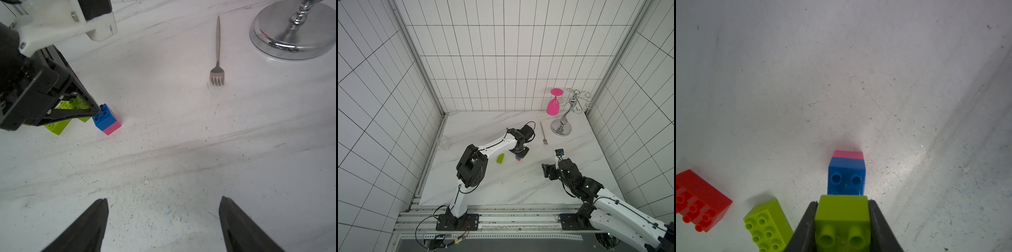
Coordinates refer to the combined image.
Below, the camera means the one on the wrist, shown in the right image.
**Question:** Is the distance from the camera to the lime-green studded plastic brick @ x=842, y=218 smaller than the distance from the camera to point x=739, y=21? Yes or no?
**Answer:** Yes

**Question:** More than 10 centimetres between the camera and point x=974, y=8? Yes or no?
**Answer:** Yes

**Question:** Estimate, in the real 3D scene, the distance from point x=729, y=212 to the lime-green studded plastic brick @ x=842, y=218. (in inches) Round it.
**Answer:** Somewhere around 7 inches.

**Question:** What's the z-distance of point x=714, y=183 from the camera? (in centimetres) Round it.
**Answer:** About 16 centimetres.

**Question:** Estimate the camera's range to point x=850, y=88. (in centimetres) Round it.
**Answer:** Point x=850, y=88 sits about 14 centimetres away.

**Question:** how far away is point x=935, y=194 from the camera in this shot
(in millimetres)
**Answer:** Point x=935, y=194 sits about 155 millimetres away.

